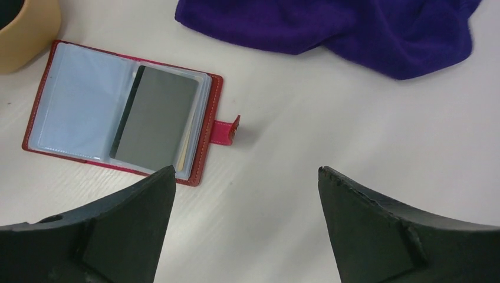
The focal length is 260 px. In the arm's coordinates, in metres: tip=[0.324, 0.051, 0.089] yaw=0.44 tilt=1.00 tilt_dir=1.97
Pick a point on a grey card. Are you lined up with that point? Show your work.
Grey card: at (151, 127)
Spot straight below the gripper: (242, 171)
Error right in the picture ≈ -0.081 m
Error up in the picture ≈ 0.039 m
Picture right, in the arm's axes = (cos(yaw), sin(yaw)) = (cos(0.44), sin(0.44)) = (0.905, 0.426)
Picture up, in the arm's axes = (-sin(yaw), cos(yaw)) = (-0.426, 0.905)
Move = error right · picture right + error up · picture up = -0.081 · (0.905, 0.426) + 0.039 · (-0.426, 0.905) = (-0.090, 0.001) m
New position = tip + move = (0.324, 0.051) + (-0.090, 0.001) = (0.234, 0.052) m
Distance to move = √((-0.090)² + 0.001²) = 0.090 m
Lined up (within 0.02 m)? 0.090 ≥ 0.02, so no
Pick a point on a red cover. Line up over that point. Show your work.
Red cover: at (217, 81)
Spot straight below the gripper: (242, 171)
Error right in the picture ≈ -0.023 m
Error up in the picture ≈ 0.084 m
Picture right, in the arm's axes = (cos(yaw), sin(yaw)) = (cos(0.44), sin(0.44)) = (0.905, 0.426)
Picture up, in the arm's axes = (-sin(yaw), cos(yaw)) = (-0.426, 0.905)
Move = error right · picture right + error up · picture up = -0.023 · (0.905, 0.426) + 0.084 · (-0.426, 0.905) = (-0.057, 0.066) m
New position = tip + move = (0.324, 0.051) + (-0.057, 0.066) = (0.267, 0.117) m
Distance to move = √((-0.057)² + 0.066²) = 0.087 m
Lined up already (within 0.02 m)? 0.087 ≥ 0.02, so no
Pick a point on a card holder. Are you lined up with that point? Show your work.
Card holder: at (89, 78)
Spot straight below the gripper: (242, 171)
Error right in the picture ≈ -0.140 m
Error up in the picture ≈ 0.085 m
Picture right, in the arm's axes = (cos(yaw), sin(yaw)) = (cos(0.44), sin(0.44)) = (0.905, 0.426)
Picture up, in the arm's axes = (-sin(yaw), cos(yaw)) = (-0.426, 0.905)
Move = error right · picture right + error up · picture up = -0.140 · (0.905, 0.426) + 0.085 · (-0.426, 0.905) = (-0.163, 0.017) m
New position = tip + move = (0.324, 0.051) + (-0.163, 0.017) = (0.161, 0.068) m
Distance to move = √((-0.163)² + 0.017²) = 0.164 m
Lined up (within 0.02 m)? 0.164 ≥ 0.02, so no
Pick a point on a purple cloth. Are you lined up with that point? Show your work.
Purple cloth: at (403, 38)
Spot straight below the gripper: (242, 171)
Error right in the picture ≈ 0.147 m
Error up in the picture ≈ 0.121 m
Picture right, in the arm's axes = (cos(yaw), sin(yaw)) = (cos(0.44), sin(0.44)) = (0.905, 0.426)
Picture up, in the arm's axes = (-sin(yaw), cos(yaw)) = (-0.426, 0.905)
Move = error right · picture right + error up · picture up = 0.147 · (0.905, 0.426) + 0.121 · (-0.426, 0.905) = (0.081, 0.172) m
New position = tip + move = (0.324, 0.051) + (0.081, 0.172) = (0.405, 0.223) m
Distance to move = √(0.081² + 0.172²) = 0.190 m
Lined up (within 0.02 m)? 0.190 ≥ 0.02, so no
